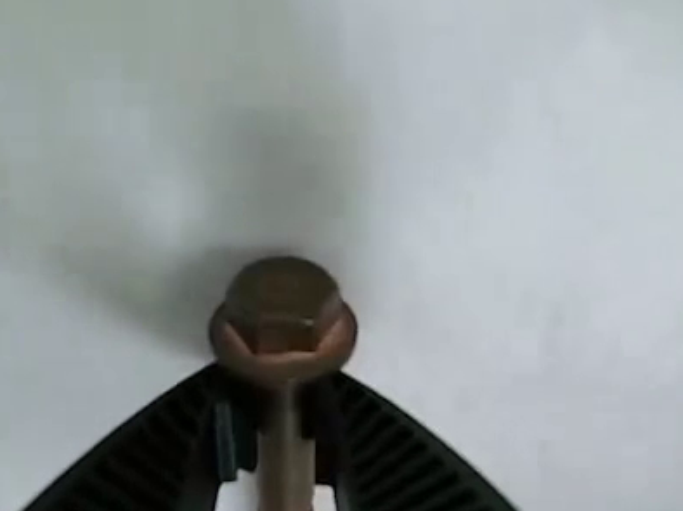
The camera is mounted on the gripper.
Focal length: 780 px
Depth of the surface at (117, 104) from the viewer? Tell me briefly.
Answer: About 10.9 cm from the camera.
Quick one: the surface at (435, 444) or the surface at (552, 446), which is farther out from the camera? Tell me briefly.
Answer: The surface at (552, 446) sits farther back.
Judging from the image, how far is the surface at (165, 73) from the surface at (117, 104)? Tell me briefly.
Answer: I get 0.9 cm.
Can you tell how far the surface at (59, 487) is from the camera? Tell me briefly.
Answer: 9.4 cm from the camera.
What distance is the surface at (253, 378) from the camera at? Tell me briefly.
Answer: Roughly 11.4 cm.
